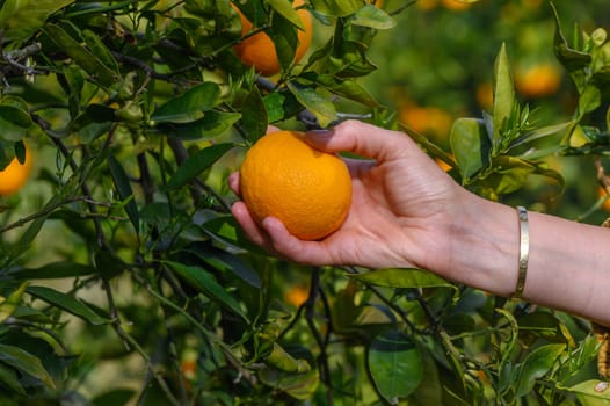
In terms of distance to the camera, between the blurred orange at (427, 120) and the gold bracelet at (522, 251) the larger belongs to the blurred orange.
